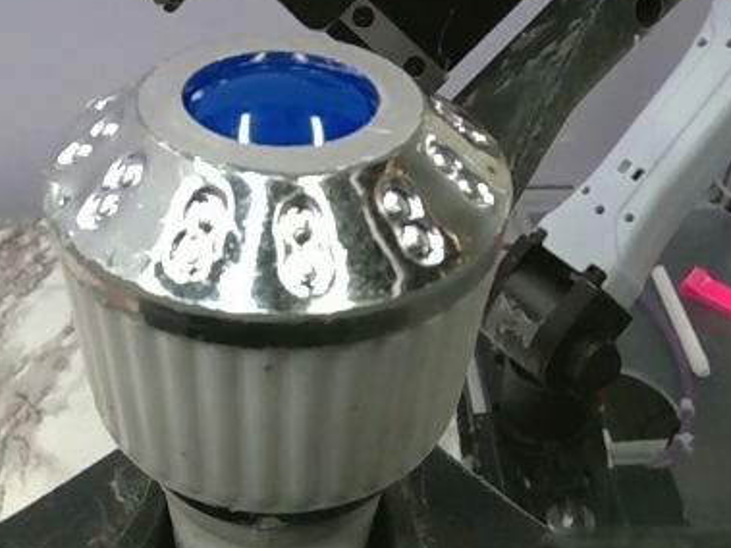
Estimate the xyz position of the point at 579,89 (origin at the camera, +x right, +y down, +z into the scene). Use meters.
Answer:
(0.047, -0.040, 0.186)

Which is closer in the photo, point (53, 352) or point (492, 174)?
point (492, 174)

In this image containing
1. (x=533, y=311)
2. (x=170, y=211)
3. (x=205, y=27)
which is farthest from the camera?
(x=205, y=27)

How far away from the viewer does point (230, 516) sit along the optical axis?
8.0cm

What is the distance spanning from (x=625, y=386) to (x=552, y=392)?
14.1 cm

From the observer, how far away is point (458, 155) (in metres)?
0.067

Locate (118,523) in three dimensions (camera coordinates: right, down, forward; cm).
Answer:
(-2.5, 2.5, 8.1)

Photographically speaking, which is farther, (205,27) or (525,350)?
(205,27)

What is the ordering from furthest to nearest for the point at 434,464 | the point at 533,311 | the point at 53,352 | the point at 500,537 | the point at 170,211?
the point at 53,352 → the point at 533,311 → the point at 434,464 → the point at 500,537 → the point at 170,211

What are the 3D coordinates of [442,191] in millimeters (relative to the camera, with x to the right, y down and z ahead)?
(6, -6, 63)

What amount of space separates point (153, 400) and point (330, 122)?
26mm

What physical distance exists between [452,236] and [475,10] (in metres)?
0.183

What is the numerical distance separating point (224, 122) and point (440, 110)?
18 millimetres

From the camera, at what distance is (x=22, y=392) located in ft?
2.026

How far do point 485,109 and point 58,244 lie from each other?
0.146 meters

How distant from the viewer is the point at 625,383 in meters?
0.639

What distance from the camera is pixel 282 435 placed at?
0.208ft

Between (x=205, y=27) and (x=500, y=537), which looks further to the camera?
(x=205, y=27)

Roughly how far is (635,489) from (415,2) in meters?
0.432

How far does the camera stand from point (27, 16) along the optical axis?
716 millimetres

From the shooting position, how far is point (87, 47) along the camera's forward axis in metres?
0.737

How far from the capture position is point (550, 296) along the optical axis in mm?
501

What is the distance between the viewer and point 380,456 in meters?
0.071
